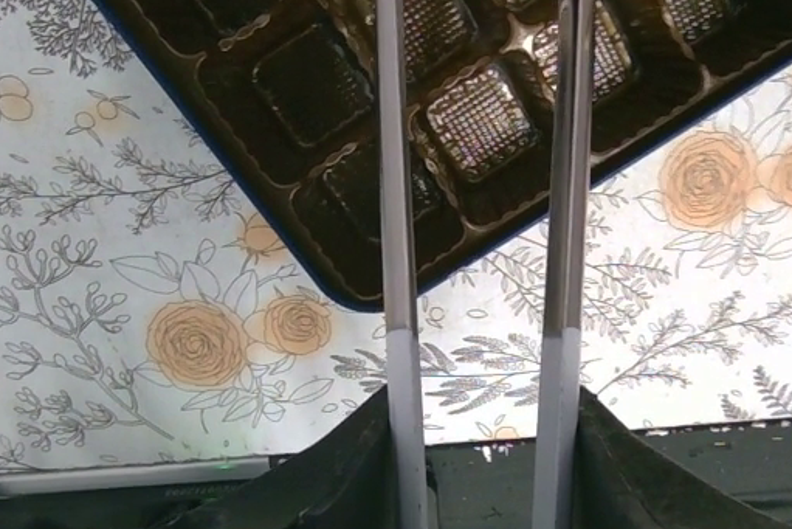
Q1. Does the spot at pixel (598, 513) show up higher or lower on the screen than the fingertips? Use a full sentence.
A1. The spot at pixel (598, 513) is lower in the shot.

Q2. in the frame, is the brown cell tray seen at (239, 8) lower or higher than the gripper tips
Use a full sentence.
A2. The brown cell tray seen at (239, 8) is higher in the frame.

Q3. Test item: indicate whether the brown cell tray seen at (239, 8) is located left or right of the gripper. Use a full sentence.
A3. Relative to my fingers, the brown cell tray seen at (239, 8) is on my left.

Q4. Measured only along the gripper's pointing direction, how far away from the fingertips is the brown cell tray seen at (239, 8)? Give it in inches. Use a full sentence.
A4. Measured along the approach axis, the fingertips are short of the brown cell tray seen at (239, 8) by 4.3 in.

